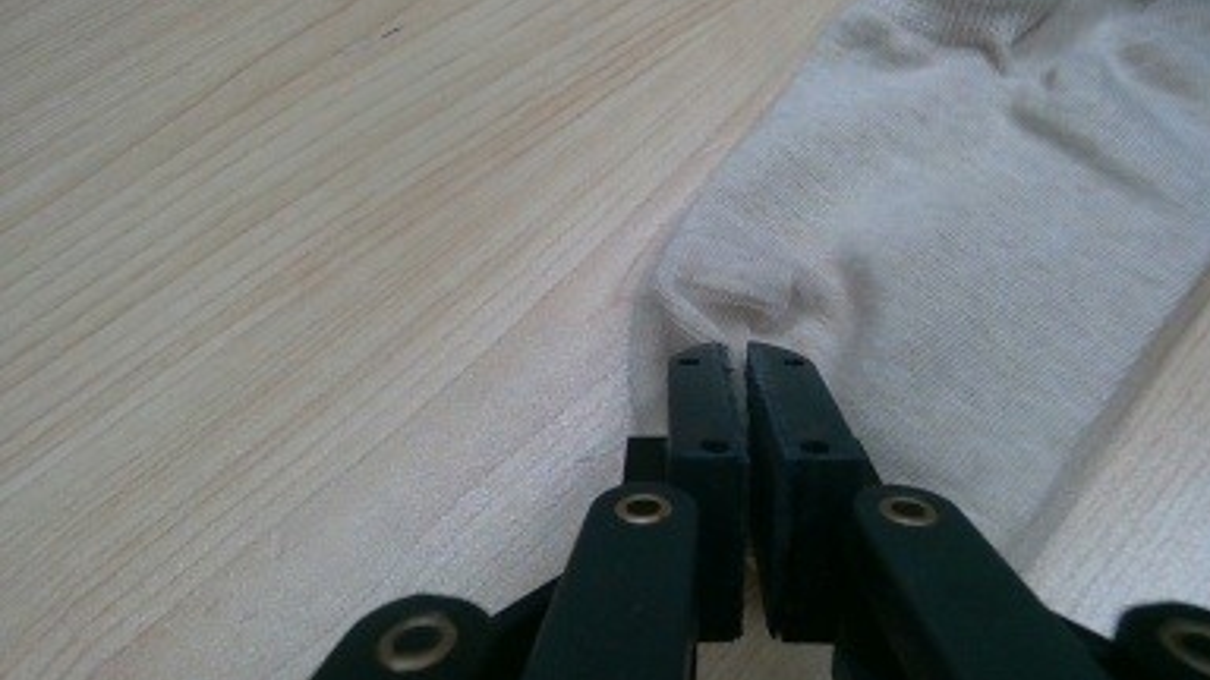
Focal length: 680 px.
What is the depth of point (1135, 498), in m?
0.110
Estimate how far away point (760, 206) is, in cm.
13.0
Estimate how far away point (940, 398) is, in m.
0.099
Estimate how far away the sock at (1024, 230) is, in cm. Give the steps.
Real span ≈ 8.8 cm
Endpoints: (753, 133), (1186, 288)
Apparent span = √((1186 − 753)² + (288 − 133)²) = 460 px
Distance = focal length × real span / apparent span = 680 × 8.8 / 460 = 13.0 cm
